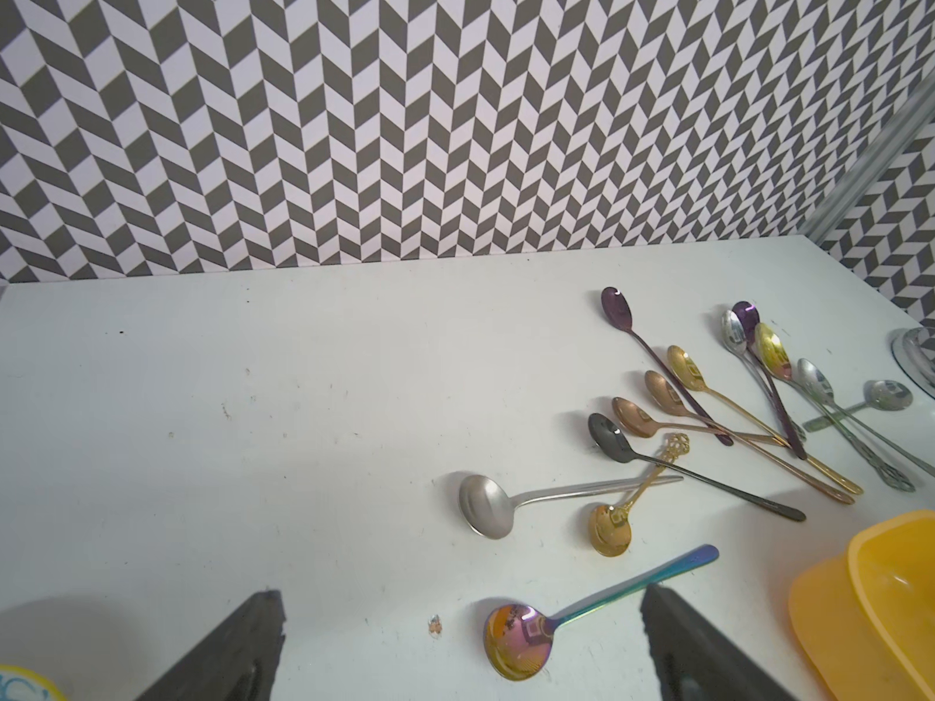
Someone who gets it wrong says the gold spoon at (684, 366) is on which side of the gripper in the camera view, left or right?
left
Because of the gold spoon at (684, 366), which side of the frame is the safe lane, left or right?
left
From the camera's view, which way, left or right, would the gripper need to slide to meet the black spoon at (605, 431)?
right
